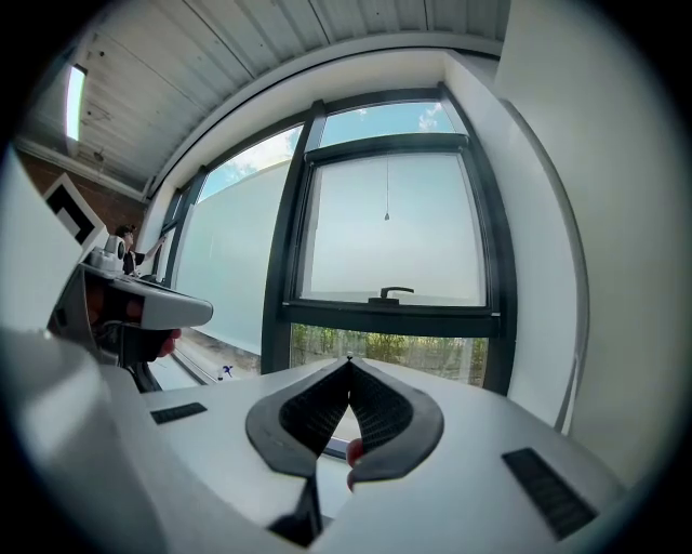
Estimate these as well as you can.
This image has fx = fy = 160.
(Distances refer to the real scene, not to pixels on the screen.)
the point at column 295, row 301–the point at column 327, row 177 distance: 27 in.
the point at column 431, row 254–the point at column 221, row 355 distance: 59 in.
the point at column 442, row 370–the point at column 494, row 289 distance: 15 in.
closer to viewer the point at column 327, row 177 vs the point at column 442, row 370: The point at column 442, row 370.
